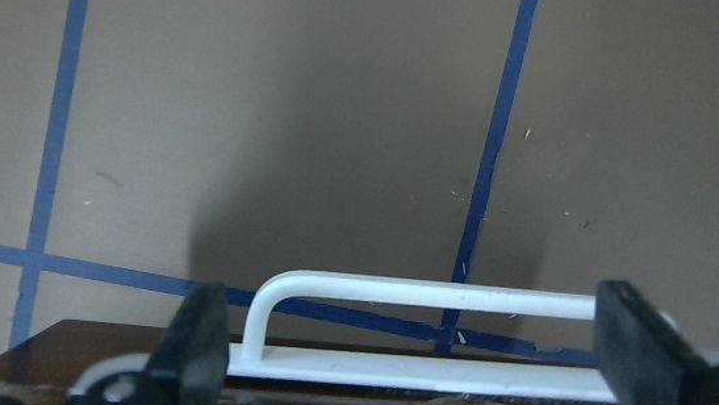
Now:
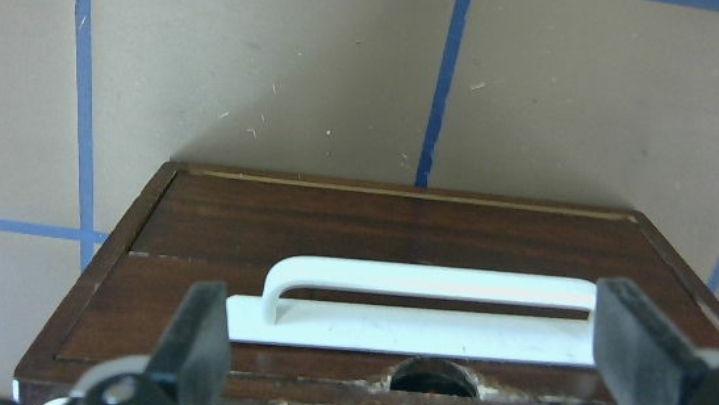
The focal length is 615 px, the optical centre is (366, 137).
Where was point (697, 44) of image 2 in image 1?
out of view
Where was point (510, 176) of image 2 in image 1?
out of view
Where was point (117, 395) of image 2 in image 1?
on the gripper
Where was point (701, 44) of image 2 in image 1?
out of view
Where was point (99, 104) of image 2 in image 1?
out of view
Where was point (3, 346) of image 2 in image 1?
out of view
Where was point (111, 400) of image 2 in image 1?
on the gripper
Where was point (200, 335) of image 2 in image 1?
on the gripper
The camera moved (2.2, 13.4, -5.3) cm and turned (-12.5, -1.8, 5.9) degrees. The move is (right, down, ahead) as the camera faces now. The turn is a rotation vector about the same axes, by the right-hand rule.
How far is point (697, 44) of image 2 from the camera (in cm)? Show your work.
In image 1: out of view, so can't triangulate
Depth ~ 44.9 cm
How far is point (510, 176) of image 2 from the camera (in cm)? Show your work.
In image 1: out of view, so can't triangulate
Depth ~ 47.7 cm
